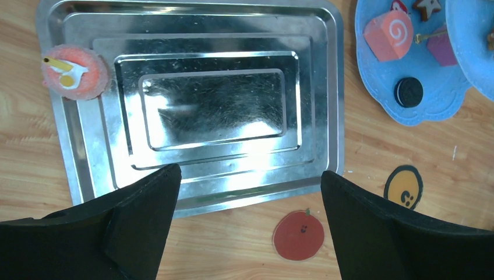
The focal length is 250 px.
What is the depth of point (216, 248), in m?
0.34
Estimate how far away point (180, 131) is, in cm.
30.6
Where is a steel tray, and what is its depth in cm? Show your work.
Position in the image: (220, 103)
Edges: (53, 108), (342, 108)
Apparent size = 342 − 53 = 289 px
True size ≈ 34.6 cm
Distance = focal length × true size ÷ apparent size = 250 × 34.6 ÷ 289 = 29.9 cm
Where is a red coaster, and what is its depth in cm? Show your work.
Position in the image: (299, 230)
Edges: (280, 255), (316, 218)
Apparent size = √((316 − 280)² + (255 − 218)²) = 52 px
True size ≈ 7.8 cm
Distance = focal length × true size ÷ apparent size = 250 × 7.8 ÷ 52 = 37.5 cm
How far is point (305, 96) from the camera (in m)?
0.34
